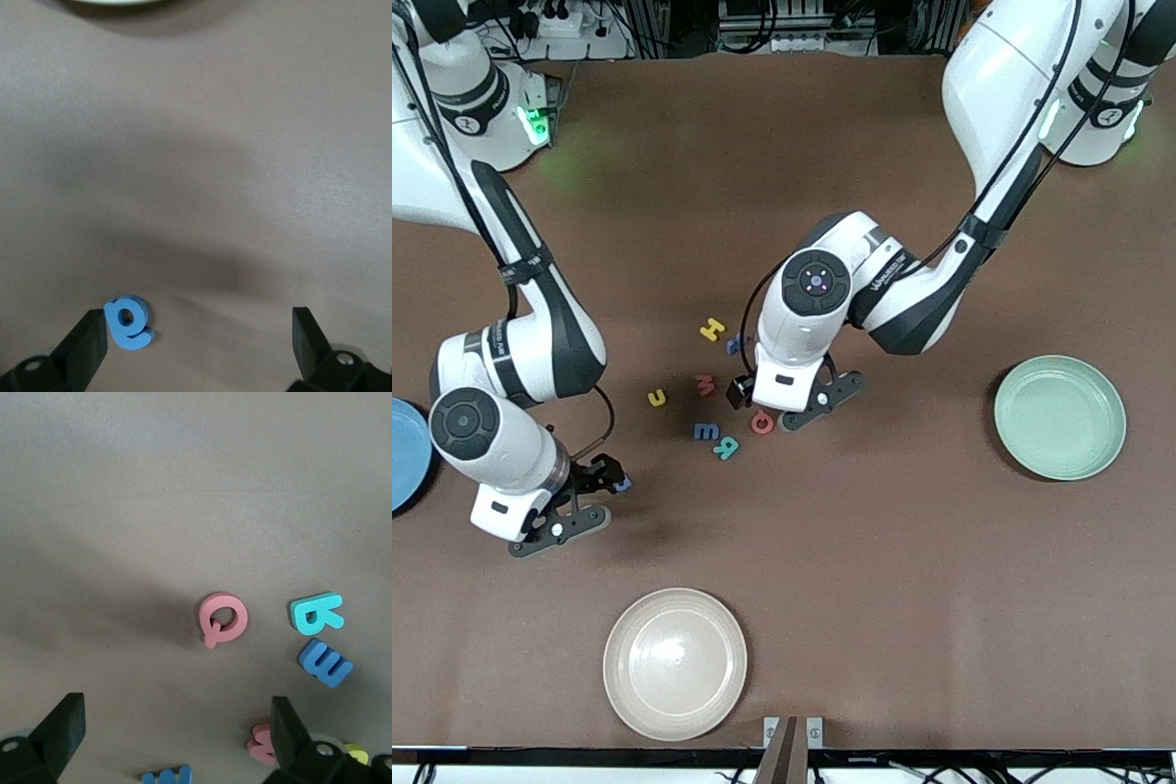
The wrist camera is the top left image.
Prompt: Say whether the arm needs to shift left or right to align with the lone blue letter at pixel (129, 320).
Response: left

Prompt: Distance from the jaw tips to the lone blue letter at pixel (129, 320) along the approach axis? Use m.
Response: 0.034 metres

